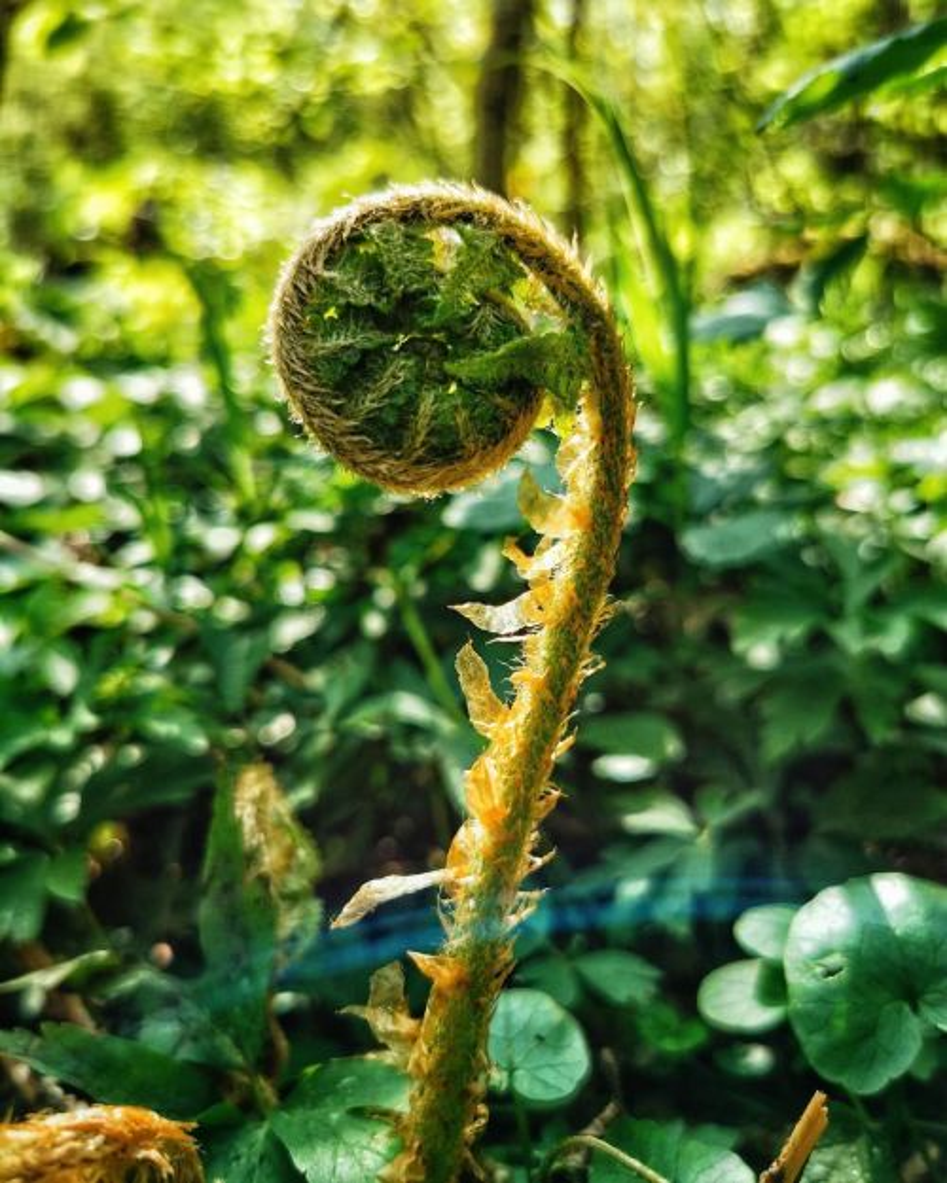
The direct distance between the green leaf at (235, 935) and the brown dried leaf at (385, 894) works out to 69 millimetres.
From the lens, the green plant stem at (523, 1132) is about 298 millimetres away.
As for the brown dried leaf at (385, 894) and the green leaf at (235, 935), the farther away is the green leaf.
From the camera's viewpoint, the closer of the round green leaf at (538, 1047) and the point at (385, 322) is the point at (385, 322).
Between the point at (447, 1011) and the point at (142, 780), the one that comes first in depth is the point at (447, 1011).
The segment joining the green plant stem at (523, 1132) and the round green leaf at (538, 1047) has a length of 15 millimetres.
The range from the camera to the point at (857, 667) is 371 millimetres.
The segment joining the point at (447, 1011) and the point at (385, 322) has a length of 101 millimetres.
